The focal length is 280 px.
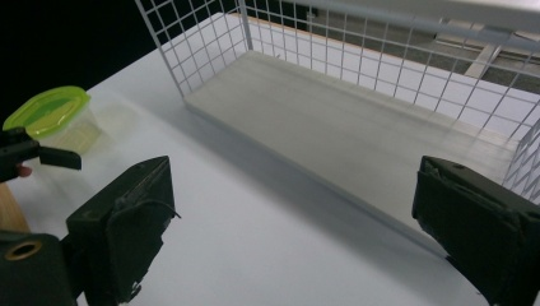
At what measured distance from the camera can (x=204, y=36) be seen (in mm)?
557

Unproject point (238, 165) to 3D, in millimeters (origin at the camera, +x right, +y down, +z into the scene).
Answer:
(-36, 14, 336)

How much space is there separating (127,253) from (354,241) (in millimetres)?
229

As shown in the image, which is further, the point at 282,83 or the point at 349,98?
the point at 282,83

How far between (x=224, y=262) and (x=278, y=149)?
134mm

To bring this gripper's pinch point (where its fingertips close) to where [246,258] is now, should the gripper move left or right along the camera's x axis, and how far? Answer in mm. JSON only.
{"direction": "left", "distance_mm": 30}

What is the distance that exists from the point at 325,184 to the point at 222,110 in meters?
0.179

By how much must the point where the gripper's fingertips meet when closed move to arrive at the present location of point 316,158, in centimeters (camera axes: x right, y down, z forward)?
(4.4, -0.3, 19.3)

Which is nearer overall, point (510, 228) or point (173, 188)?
point (510, 228)

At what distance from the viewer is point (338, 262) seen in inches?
9.79

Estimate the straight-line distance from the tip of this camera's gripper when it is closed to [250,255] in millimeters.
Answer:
179

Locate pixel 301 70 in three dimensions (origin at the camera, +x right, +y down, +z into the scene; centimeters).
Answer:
(4.8, -12.4, 41.2)

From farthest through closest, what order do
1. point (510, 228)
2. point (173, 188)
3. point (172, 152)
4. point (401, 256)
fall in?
point (172, 152) → point (173, 188) → point (401, 256) → point (510, 228)

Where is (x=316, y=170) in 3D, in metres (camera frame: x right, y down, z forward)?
(0.051, 0.018, 0.296)

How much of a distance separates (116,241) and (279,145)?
26.8 centimetres

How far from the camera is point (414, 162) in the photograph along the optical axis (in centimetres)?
28.3

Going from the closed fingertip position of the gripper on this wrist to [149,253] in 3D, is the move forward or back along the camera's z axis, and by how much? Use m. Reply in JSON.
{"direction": "back", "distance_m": 0.035}

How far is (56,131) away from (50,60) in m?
0.564

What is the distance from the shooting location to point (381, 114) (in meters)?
0.332

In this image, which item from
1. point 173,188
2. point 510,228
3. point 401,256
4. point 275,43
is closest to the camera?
point 510,228

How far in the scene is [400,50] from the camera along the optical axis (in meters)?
1.478

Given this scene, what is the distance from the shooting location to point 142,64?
0.524 metres

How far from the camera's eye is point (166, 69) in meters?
0.499

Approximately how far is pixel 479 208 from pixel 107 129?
0.461m

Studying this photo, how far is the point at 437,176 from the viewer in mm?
81

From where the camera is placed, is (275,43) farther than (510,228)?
Yes

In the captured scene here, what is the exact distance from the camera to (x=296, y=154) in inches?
12.32
